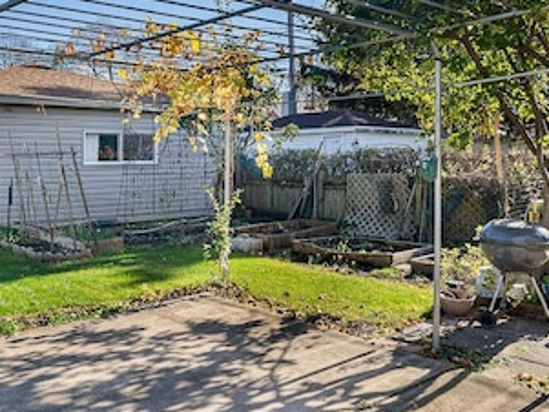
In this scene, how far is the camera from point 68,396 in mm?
3799

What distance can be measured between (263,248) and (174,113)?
3066mm

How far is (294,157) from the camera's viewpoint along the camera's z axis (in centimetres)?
1222

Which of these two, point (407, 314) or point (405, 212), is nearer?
point (407, 314)

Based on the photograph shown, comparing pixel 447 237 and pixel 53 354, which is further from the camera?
pixel 447 237

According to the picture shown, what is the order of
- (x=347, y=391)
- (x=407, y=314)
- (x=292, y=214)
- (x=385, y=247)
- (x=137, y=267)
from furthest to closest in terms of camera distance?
(x=292, y=214) → (x=385, y=247) → (x=137, y=267) → (x=407, y=314) → (x=347, y=391)

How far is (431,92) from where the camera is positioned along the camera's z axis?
6744 millimetres

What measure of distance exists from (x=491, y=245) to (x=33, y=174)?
843 centimetres

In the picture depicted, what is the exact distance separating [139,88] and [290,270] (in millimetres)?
3213

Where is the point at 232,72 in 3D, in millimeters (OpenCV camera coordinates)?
(-498, -1566, 6581)

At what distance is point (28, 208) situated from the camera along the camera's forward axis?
10553 mm

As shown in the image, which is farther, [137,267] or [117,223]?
[117,223]

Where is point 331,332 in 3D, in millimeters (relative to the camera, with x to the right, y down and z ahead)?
(471, 1101, 5358)

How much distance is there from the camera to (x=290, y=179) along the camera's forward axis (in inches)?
484

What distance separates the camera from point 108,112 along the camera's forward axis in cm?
1156

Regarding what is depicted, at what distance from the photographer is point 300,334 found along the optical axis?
209 inches

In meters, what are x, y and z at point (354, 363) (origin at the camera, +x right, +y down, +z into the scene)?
(0.58, 1.18, 4.64)

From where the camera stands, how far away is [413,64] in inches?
233

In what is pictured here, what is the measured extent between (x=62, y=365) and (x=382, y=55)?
4032 mm

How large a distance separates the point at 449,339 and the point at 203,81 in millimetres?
3791

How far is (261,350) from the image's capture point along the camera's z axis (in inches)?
191

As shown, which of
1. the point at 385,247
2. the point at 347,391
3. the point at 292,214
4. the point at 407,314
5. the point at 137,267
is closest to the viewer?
the point at 347,391

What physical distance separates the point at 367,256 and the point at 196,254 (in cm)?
252
